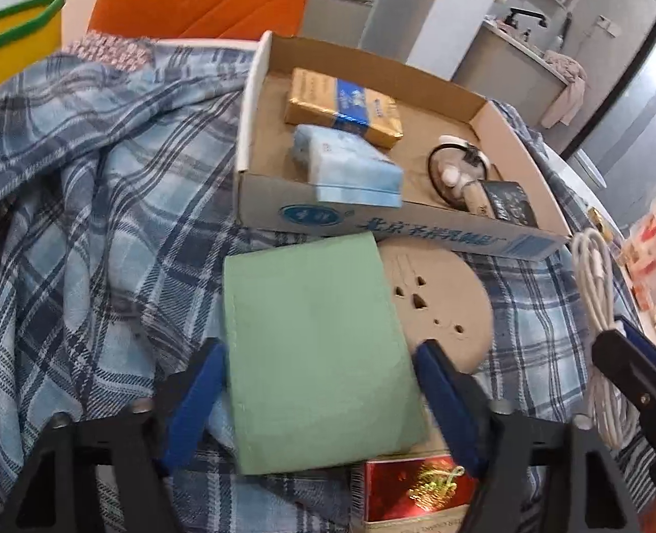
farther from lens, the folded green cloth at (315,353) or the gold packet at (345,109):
The gold packet
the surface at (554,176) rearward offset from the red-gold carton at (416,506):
16.5 cm
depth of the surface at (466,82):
115.6 cm
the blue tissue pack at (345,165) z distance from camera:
13.1 cm
